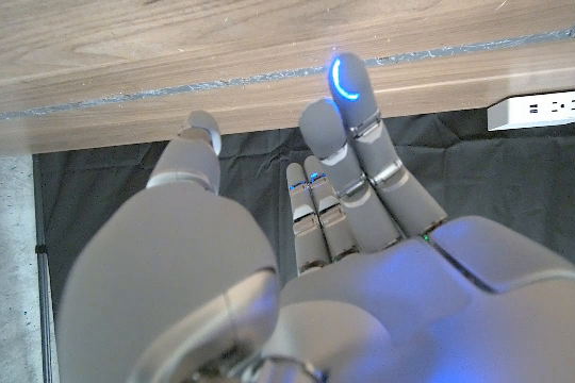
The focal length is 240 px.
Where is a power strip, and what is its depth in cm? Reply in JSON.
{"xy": [541, 106], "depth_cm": 41.7}
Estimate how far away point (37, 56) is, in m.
0.218
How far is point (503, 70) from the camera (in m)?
0.319
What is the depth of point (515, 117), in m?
0.428
